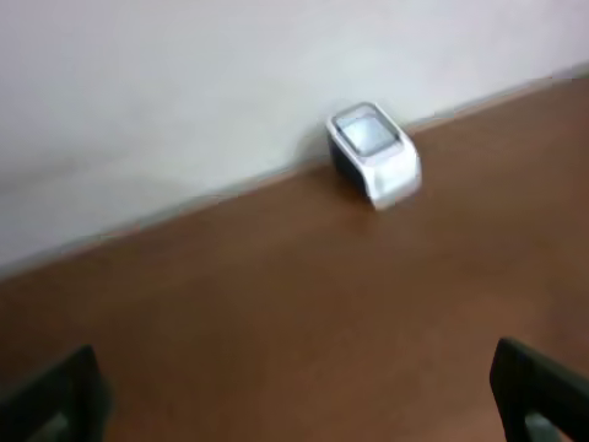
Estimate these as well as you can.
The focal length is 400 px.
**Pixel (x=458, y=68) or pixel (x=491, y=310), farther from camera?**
pixel (x=458, y=68)

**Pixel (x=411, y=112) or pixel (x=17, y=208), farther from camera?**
pixel (x=411, y=112)

